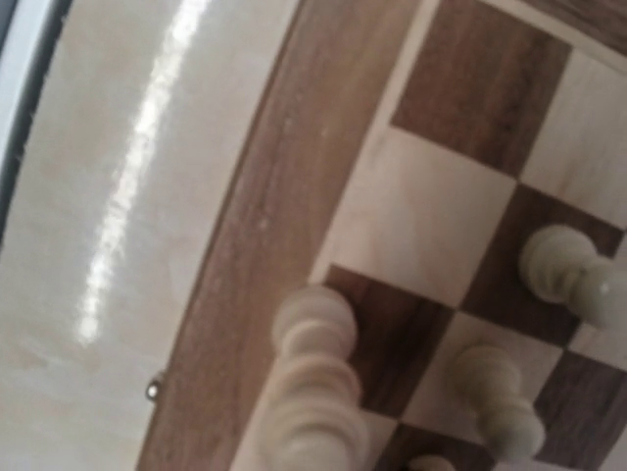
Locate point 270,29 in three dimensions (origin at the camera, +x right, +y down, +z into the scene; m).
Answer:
(-0.009, -0.050, 0.116)

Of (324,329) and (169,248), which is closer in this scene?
(324,329)

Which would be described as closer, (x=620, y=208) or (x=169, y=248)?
(x=620, y=208)

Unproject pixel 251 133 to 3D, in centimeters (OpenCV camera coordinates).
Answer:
(-1.2, -2.1, 9.9)

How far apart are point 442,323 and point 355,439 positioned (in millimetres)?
50

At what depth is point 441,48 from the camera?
94 millimetres

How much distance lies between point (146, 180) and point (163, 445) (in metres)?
0.07

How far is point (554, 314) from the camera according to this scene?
106 millimetres

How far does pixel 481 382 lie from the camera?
0.326ft

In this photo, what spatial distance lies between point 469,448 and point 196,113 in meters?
0.11

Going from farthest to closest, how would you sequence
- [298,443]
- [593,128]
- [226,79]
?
[226,79], [593,128], [298,443]

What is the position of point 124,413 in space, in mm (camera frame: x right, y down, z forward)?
(-56, 54, 142)

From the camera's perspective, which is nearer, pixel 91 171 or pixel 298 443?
pixel 298 443

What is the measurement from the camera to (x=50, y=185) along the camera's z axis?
12.6 cm

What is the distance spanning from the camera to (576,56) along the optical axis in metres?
0.09

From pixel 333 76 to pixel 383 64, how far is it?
0.01m

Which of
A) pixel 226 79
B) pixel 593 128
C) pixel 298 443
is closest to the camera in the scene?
pixel 298 443

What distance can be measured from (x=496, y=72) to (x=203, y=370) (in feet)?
0.30

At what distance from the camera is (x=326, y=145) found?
3.89 inches

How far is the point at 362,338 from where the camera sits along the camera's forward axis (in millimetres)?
108

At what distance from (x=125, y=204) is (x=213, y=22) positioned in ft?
0.17

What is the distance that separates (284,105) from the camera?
0.10 metres

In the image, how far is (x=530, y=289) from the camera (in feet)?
0.34
